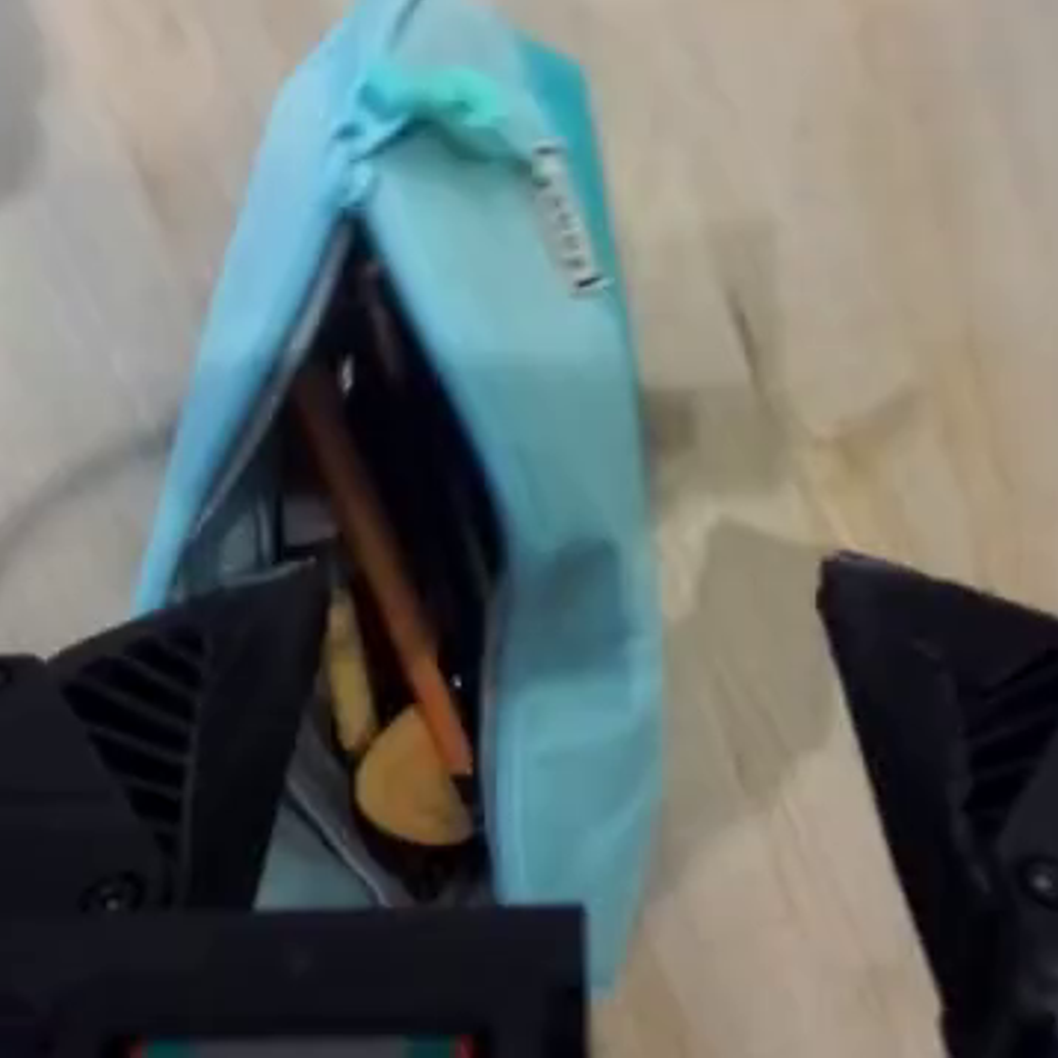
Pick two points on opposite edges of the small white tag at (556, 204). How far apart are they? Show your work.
Physical size ≈ 3.2 cm
Endpoints: (538, 149), (584, 287)
Size in the image = √((584 - 538)² + (287 - 149)²) = 145 px
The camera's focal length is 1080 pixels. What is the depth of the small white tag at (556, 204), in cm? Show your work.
Depth = focal length × physical size / size in the image = 1080 × 3.2 / 145 = 23.8 cm
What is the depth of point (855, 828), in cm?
33.3
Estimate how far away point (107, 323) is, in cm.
27.2
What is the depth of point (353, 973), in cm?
10.8
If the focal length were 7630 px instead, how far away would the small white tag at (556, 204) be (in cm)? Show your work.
Depth = focal length × physical size / size in the image = 7630 × 3.2 / 145 = 168.4 cm
